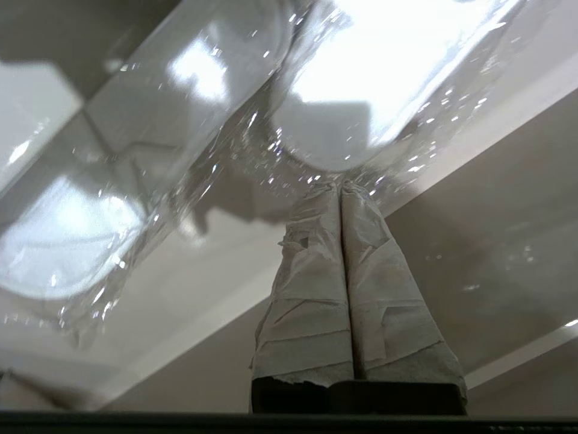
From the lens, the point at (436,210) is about 29.9 centimeters away.
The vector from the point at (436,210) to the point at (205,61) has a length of 20.1 centimeters.
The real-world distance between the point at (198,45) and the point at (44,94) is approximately 8.2 centimeters.
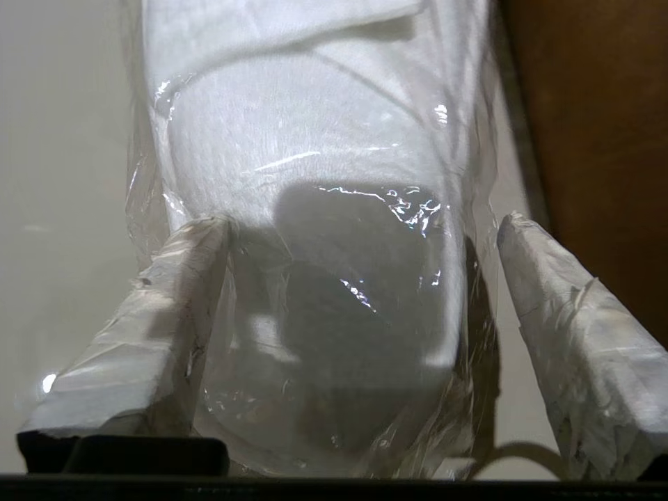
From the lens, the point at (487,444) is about 15.3 centimeters away.
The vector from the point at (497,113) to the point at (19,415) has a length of 20.7 centimeters.
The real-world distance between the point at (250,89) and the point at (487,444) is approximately 13.7 centimeters.
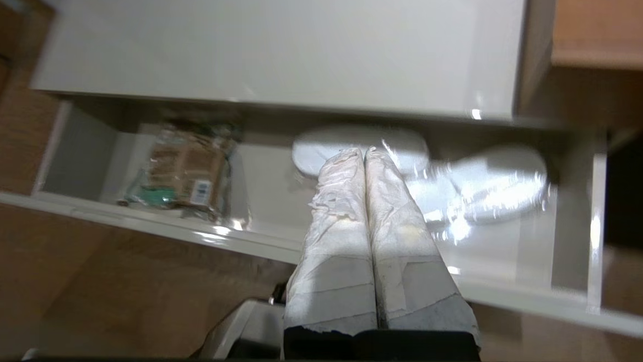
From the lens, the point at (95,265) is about 135.7 centimeters away.
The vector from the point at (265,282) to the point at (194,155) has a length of 53.8 centimeters.
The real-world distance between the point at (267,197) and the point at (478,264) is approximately 43.8 centimeters.
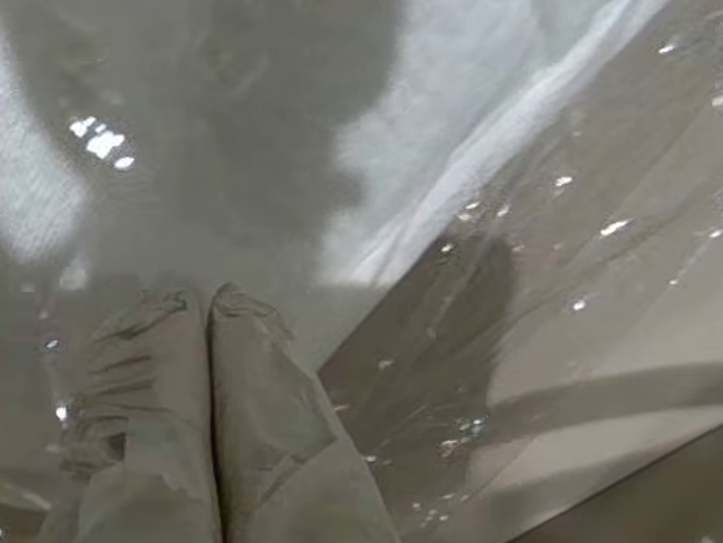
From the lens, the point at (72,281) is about 14.7 centimeters away.
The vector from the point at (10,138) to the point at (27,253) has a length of 1.7 centimeters.
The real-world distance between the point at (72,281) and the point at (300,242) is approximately 3.4 centimeters.
